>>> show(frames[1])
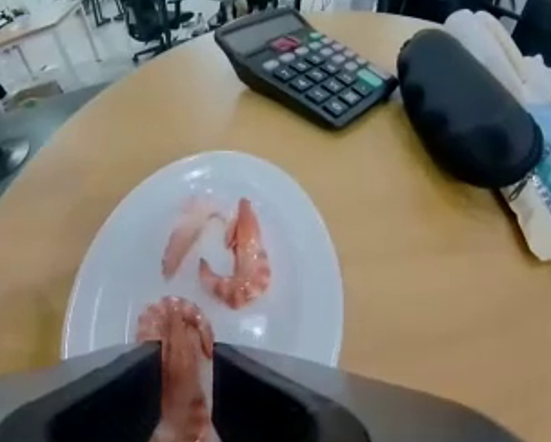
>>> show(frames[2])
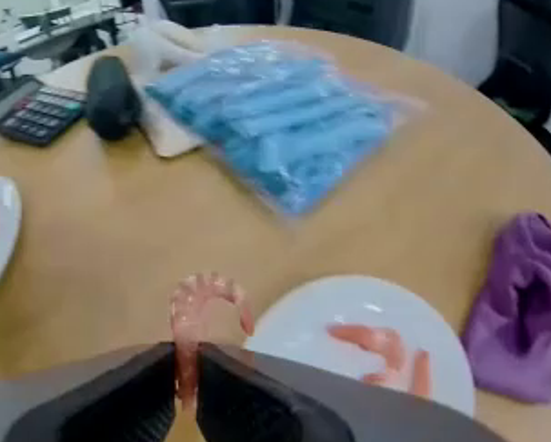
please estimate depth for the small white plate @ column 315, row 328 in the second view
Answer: about 0.173 metres
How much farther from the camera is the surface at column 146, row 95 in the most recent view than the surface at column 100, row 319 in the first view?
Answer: 0.184 metres
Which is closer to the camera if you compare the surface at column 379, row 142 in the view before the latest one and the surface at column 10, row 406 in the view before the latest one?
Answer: the surface at column 10, row 406 in the view before the latest one
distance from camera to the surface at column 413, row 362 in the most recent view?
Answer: about 0.170 metres
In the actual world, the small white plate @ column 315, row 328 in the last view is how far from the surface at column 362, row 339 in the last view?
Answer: about 0.032 metres
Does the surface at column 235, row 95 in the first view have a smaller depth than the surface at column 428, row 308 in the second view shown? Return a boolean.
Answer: false
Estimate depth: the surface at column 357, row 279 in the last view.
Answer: about 0.195 metres
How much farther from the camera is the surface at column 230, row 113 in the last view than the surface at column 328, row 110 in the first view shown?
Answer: 0.043 metres
